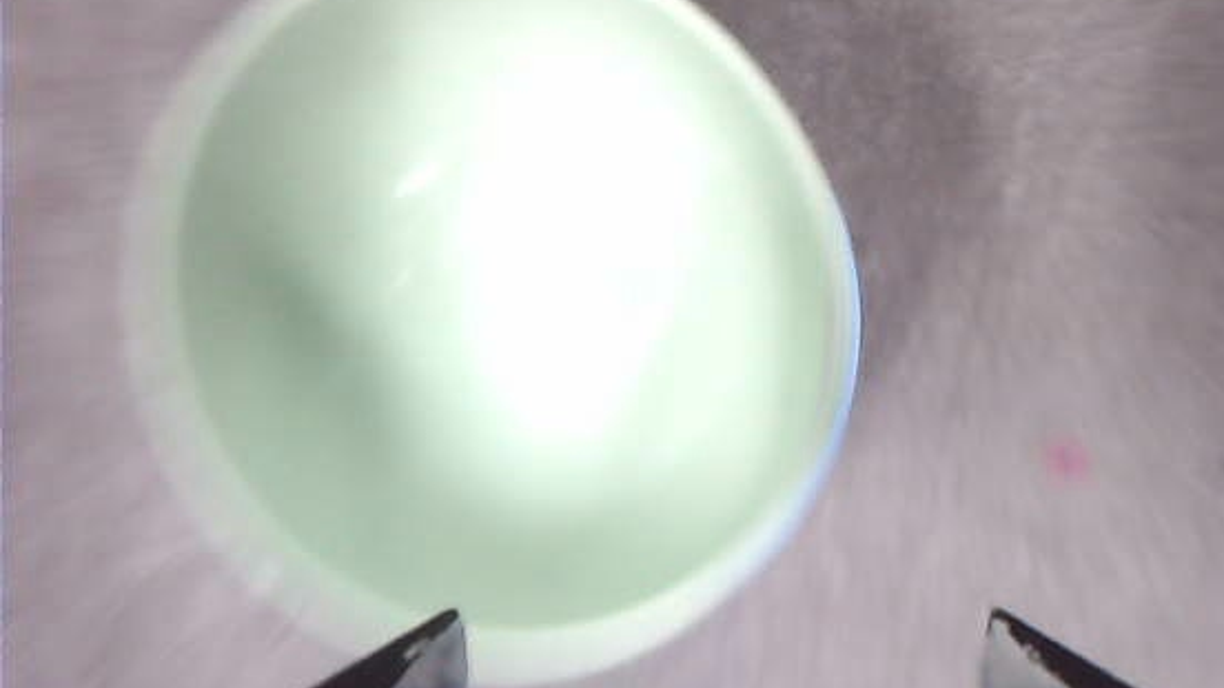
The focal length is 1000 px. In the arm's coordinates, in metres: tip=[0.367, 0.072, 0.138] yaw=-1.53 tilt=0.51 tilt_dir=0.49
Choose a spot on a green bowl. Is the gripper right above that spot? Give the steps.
Green bowl: at (495, 296)
Going straight down, the gripper lands at: (837, 585)
Error right in the image ≈ -0.086 m
Error up in the image ≈ 0.073 m
Image right, in the arm's axes = (cos(yaw), sin(yaw)) = (cos(-1.53), sin(-1.53)) = (0.041, -0.999)
Image up, in the arm's axes = (-sin(yaw), cos(yaw)) = (0.999, 0.041)
Move = error right × image right + error up × image up = -0.086 × (0.041, -0.999) + 0.073 × (0.999, 0.041) = (0.069, 0.089) m
Target = tip + move = (0.367, 0.072) + (0.069, 0.089) = (0.436, 0.161) m
Distance to move = √(0.069² + 0.089²) = 0.113 m
Lined up (within 0.02 m)? 0.113 ≥ 0.02, so no
